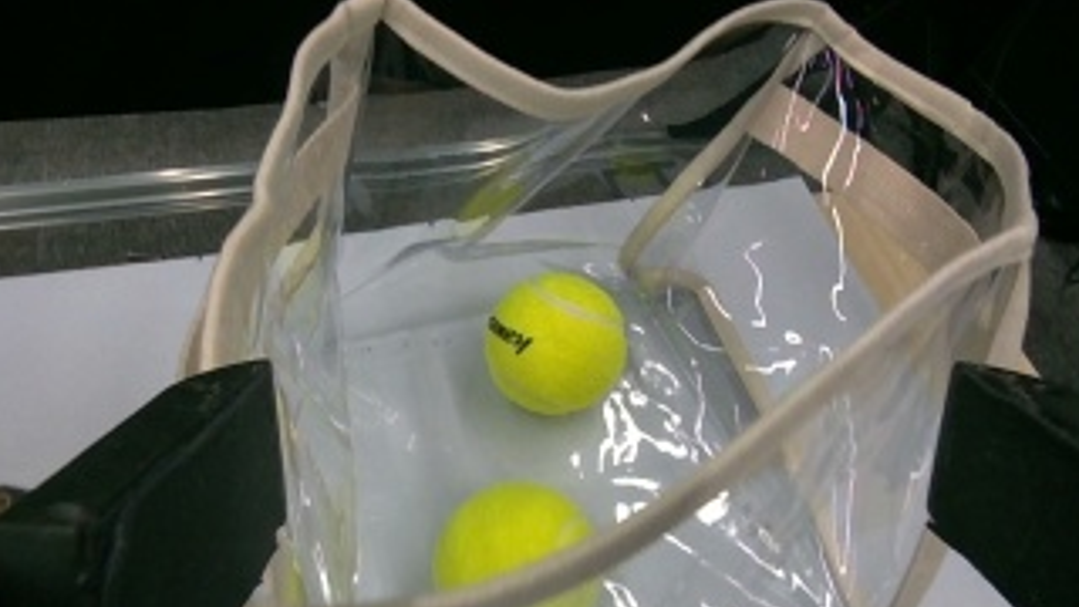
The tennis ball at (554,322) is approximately 6.4 centimetres in width.
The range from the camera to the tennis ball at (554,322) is 32.8 centimetres.
